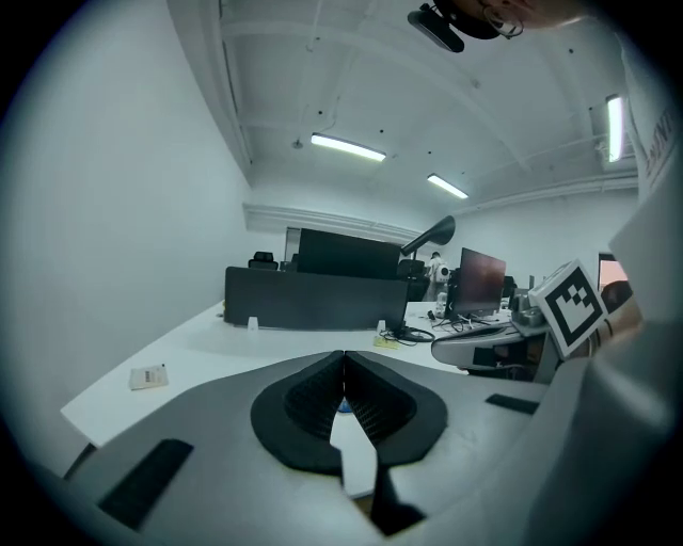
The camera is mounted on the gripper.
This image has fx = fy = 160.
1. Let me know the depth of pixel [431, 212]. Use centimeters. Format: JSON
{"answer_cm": 411.3}
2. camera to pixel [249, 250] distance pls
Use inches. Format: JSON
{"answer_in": 129.5}
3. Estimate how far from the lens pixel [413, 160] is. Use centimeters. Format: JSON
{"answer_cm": 281.9}
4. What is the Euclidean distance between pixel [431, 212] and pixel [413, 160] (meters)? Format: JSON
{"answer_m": 1.794}
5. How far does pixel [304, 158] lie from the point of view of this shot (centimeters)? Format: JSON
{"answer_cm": 305.5}
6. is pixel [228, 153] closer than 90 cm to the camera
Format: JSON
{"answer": false}
